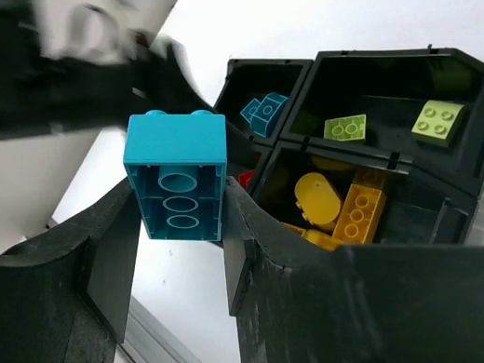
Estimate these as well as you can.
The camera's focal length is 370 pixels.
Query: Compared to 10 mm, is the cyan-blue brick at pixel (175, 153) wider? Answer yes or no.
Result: Yes.
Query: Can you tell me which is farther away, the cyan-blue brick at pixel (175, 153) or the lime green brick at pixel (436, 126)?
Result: lime green brick
